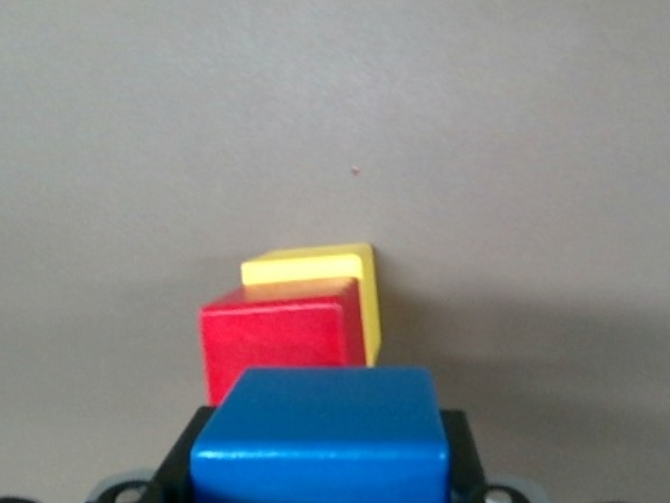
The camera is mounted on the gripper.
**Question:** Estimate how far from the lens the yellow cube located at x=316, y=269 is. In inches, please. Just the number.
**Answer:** 10.1

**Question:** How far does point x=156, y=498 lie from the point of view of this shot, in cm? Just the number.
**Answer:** 12.0

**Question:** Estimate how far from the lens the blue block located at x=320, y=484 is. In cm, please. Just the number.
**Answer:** 13.1

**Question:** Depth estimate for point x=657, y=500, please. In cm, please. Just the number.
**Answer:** 29.4

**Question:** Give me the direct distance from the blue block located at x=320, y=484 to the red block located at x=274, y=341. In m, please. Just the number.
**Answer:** 0.083

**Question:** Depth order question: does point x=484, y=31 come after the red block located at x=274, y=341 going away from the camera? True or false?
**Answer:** True.

